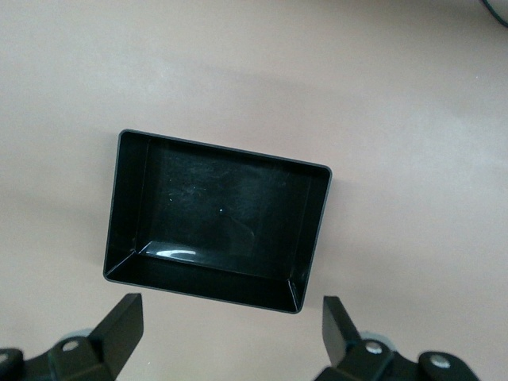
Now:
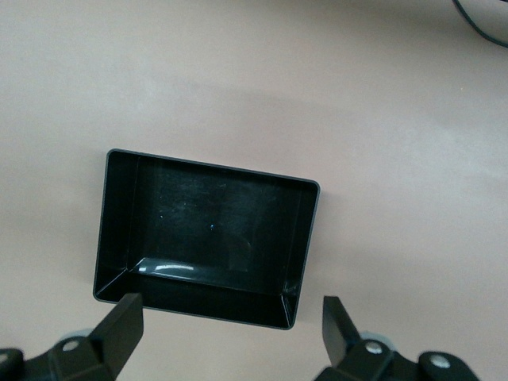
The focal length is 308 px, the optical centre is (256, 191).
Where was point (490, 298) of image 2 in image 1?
[496, 288]
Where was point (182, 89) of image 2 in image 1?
[194, 71]
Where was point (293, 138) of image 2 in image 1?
[304, 124]
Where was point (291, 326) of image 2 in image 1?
[299, 310]
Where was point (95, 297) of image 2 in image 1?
[105, 277]
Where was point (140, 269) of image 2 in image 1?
[148, 251]
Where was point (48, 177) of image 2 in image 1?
[57, 157]
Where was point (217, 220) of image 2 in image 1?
[226, 204]
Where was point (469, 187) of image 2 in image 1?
[479, 177]
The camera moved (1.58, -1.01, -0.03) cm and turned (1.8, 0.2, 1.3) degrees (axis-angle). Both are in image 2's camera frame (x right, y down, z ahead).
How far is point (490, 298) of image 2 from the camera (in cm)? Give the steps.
Same point in image 1: (496, 288)
Lens distortion: small
Corrected for the turn = (496, 288) rotated by (-1.8, -0.2, -1.3) degrees = (499, 293)
Disparity in x = 499 - 490 = 9 px, too small to triangulate
Depth by eye: about 58.3 cm
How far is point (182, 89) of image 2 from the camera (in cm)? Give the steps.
Same point in image 1: (194, 71)
Lens distortion: small
Corrected for the turn = (194, 71) rotated by (-1.8, -0.2, -1.3) degrees = (191, 83)
Disparity in x = 191 - 182 = 9 px, too small to triangulate
Depth by eye: about 54.4 cm
